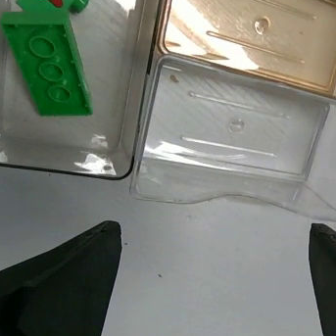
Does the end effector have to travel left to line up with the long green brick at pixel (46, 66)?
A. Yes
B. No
A. Yes

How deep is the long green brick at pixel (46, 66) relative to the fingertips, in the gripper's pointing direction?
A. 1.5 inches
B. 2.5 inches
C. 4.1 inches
C. 4.1 inches

